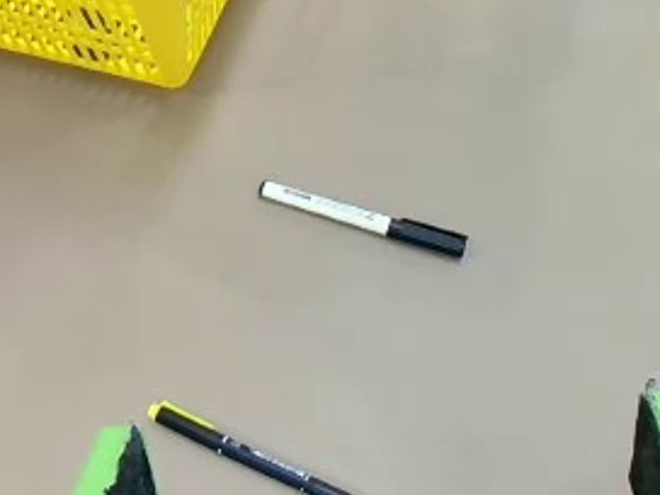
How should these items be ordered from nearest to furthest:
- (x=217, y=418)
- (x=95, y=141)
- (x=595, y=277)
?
(x=217, y=418), (x=595, y=277), (x=95, y=141)

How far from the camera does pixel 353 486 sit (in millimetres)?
490

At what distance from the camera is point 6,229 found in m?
0.556

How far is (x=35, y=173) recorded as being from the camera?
0.575m

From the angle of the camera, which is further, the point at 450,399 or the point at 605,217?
the point at 605,217

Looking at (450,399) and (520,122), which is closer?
(450,399)

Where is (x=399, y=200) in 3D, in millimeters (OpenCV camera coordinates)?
(45, -30, 569)

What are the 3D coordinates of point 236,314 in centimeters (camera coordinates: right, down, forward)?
(-5.7, 4.1, 53.5)

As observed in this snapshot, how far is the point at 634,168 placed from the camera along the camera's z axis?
579 millimetres

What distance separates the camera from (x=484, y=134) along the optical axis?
59.1cm

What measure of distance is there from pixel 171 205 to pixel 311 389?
0.504 feet

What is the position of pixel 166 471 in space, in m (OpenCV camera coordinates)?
(-0.094, 0.131, 0.492)

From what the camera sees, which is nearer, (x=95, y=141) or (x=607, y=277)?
(x=607, y=277)

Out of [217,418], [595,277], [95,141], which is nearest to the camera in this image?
[217,418]

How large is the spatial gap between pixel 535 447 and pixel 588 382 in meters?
0.053

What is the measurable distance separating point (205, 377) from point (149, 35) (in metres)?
0.211

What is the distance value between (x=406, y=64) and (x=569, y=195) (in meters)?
0.149

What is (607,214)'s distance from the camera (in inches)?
22.25

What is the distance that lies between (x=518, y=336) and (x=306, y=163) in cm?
17.8

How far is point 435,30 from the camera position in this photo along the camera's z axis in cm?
62.9

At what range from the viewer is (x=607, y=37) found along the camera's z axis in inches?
24.75

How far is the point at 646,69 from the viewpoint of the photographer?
0.616m

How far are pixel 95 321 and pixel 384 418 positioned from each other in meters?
0.186
